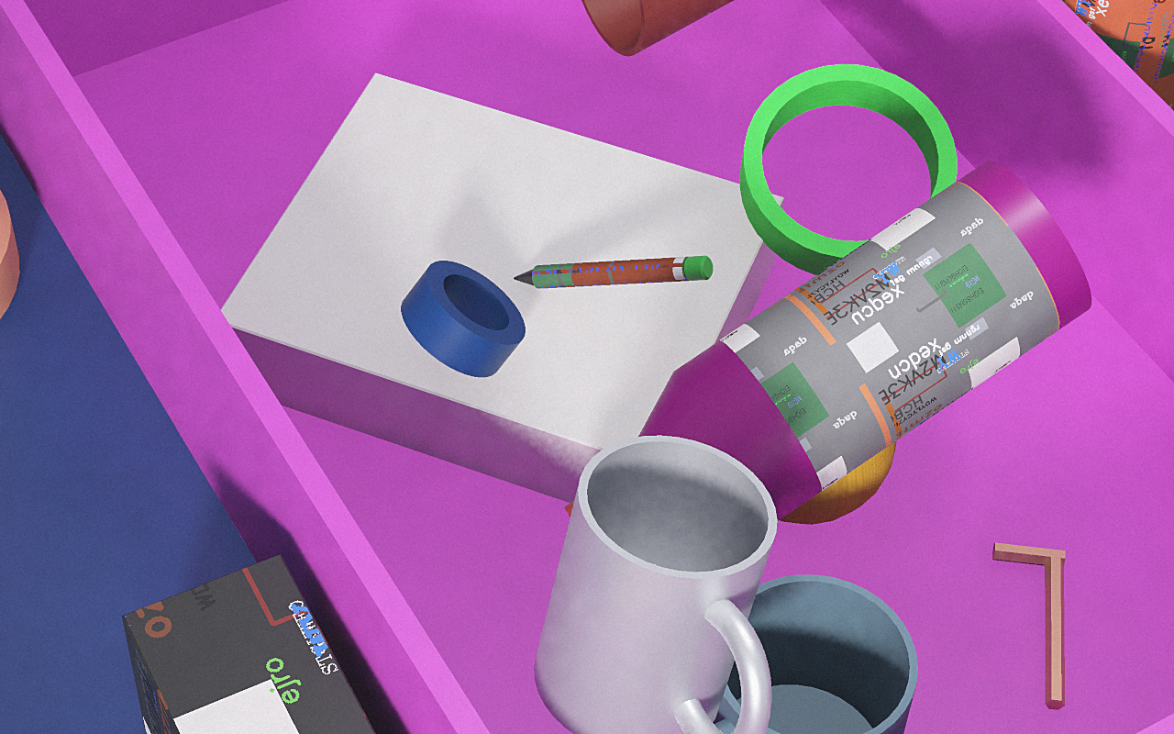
The mug near (650, 617) lies at roughly 80.5 cm from the camera.
Relative to the camera, the bottle near (880, 339) sits at a depth of 90.2 cm.
Measured point to point, the mug near (650, 617) and the point at (143, 421) are 32.8 cm apart.
Between the point at (289, 725) and the point at (143, 421), the greater distance from the camera belongs to the point at (143, 421).
Seen from the camera, the point at (918, 475) lies at a depth of 104.0 cm.
Seen from the camera, the point at (1046, 671) lies at a depth of 97.5 cm.
In this image, the depth of the point at (1108, 310) is roughly 110.2 cm.
